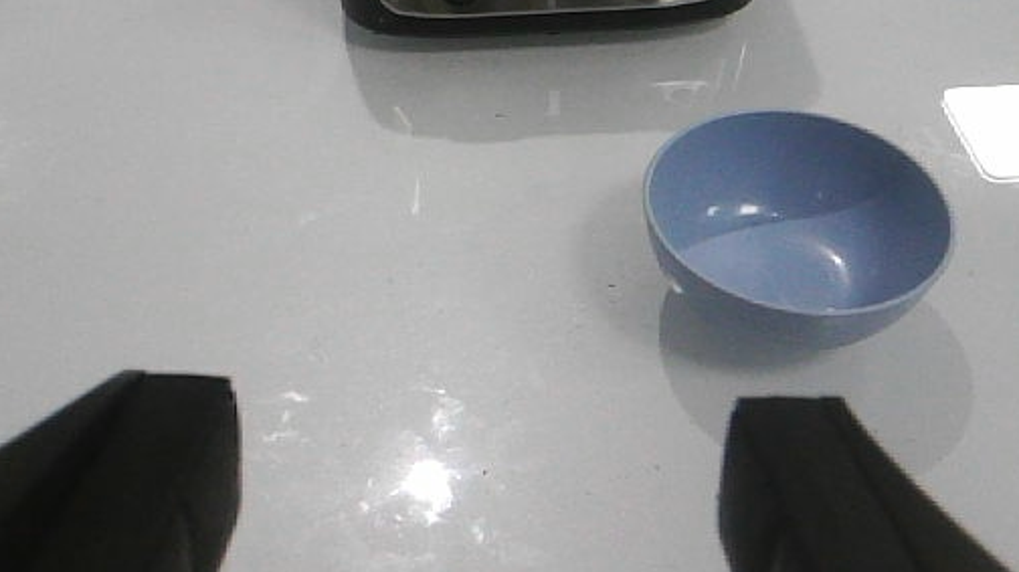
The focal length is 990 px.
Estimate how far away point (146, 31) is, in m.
0.670
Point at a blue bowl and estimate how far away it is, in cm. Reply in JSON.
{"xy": [803, 233], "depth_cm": 50.0}
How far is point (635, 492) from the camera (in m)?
0.409
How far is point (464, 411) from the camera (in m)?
0.440
